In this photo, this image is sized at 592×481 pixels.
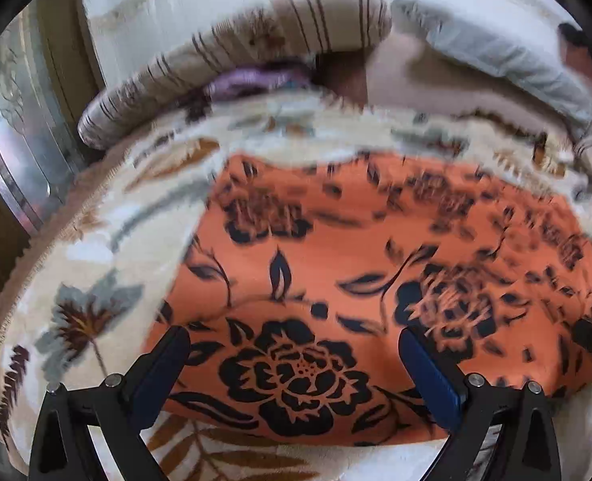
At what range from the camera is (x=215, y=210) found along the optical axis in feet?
0.653

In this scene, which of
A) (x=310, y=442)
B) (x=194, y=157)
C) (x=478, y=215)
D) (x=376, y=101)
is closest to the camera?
(x=310, y=442)

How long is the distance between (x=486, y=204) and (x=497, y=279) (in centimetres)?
10.5

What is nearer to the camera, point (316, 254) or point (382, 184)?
point (316, 254)

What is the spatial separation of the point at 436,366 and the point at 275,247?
124 millimetres

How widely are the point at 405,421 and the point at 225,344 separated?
0.106 meters

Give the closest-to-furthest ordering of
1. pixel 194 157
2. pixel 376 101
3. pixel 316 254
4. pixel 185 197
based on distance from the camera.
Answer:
pixel 316 254
pixel 185 197
pixel 194 157
pixel 376 101

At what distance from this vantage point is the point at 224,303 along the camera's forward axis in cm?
15.1

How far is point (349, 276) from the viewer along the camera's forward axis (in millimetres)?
152

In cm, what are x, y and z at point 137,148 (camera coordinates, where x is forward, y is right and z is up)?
(41.1, -32.7, 19.9)

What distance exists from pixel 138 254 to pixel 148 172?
7.57 inches

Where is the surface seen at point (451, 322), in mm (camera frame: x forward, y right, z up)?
(123, 96, -49)

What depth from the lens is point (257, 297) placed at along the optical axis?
152 mm

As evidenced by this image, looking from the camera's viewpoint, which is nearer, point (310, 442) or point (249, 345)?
point (310, 442)

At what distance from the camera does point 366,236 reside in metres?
0.172

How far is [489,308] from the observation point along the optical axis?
122mm

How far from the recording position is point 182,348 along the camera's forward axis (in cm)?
9.4

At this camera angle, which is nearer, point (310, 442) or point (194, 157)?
point (310, 442)

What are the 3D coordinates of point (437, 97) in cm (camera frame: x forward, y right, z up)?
(39.4, 29.9, 30.9)

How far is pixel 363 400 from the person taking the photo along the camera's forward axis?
9.8 cm

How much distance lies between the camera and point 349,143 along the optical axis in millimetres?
329

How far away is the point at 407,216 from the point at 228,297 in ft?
0.491

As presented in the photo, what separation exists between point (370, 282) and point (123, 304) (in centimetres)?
20.1
